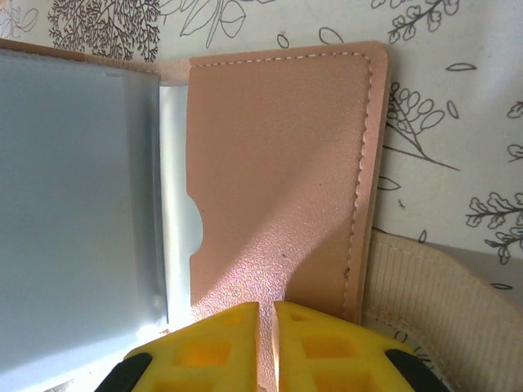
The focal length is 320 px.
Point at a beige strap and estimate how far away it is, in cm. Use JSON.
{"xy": [433, 293], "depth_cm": 7.0}
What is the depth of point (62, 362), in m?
0.09
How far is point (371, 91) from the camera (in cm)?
6.9
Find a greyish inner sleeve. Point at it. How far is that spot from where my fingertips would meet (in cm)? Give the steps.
Where the fingertips would meet: pixel (267, 317), depth ≈ 9.3 cm
Greyish inner sleeve: pixel (73, 189), depth ≈ 9.0 cm
Ahead = object depth − fingertip depth = 9.0 − 9.3 = -0.3 cm
Right of the fingertips ≈ -5.5 cm
Down from the fingertips ≈ -3.8 cm
Distance = √(ahead² + right² + down²) = √((-0.3)² + (-5.5)² + (-3.8)²) = 6.7 cm
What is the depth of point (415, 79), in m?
0.07
